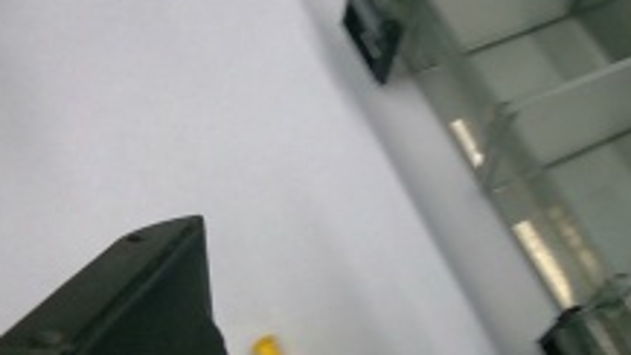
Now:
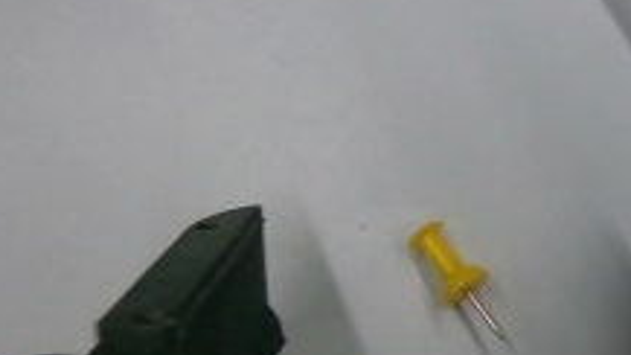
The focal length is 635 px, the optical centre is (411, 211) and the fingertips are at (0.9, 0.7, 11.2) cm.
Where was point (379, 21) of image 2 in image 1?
[237, 189]
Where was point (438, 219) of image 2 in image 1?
[273, 333]
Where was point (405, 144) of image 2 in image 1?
[252, 278]
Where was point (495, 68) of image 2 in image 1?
[318, 222]
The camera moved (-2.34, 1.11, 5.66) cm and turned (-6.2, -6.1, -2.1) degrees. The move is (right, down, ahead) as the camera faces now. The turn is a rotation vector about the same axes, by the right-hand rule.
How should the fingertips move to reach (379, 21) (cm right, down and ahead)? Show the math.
In image 1: (237, 189)
Lens distortion: small
Without the rotation = (237, 189) rotated by (6.2, 6.1, 2.1) degrees = (309, 116)
Disparity in y = 116 − 21 = 95 px
Pixels from centre = 116 − 211 = -95 px
Depth = (focal length × move down − pixels from centre × move ahead) / disparity = (635 × 1.11 − (-95) × 5.66) / 95 = (704.85 − (-537.7)) / 95 = 1242.55 / 95 = 13.1 cm
Right of the camera = (x − centre x) × depth / focal length = (379 − 411) × 13.1 / 635 = -0.7 cm
Down from the camera = (y − centre y) × depth / focal length = (21 − 211) × 13.1 / 635 = -3.9 cm
From the fingertips = (right, down, depth) − fingertips = (-0.7, -3.9, 13.1) − (0.9, 0.7, 11.2) = (-1.6, -4.6, 1.9) cm
Between the fingers? no
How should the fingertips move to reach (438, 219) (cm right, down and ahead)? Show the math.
In image 1: (273, 333)
Lens distortion: small
Without the rotation = (273, 333) rotated by (6.2, 6.1, 2.1) degrees = (341, 258)
Disparity in x = 341 − 438 = -97 px
Pixels from centre = 341 − 411 = -70 px
Depth = (focal length × move right − pixels from centre × move ahead) / disparity = (635 × (-2.34) − (-70) × 5.66) / (-97) = (-1485.9 − (-396.2)) / (-97) = -1089.7 / (-97) = 11.2 cm
Right of the camera = (x − centre x) × depth / focal length = (438 − 411) × 11.2 / 635 = 0.5 cm
Down from the camera = (y − centre y) × depth / focal length = (219 − 211) × 11.2 / 635 = 0.1 cm
From the fingertips = (right, down, depth) − fingertips = (0.5, 0.1, 11.2) − (0.9, 0.7, 11.2) = (-0.4, -0.6, 0.0) cm
Between the fingers? yes
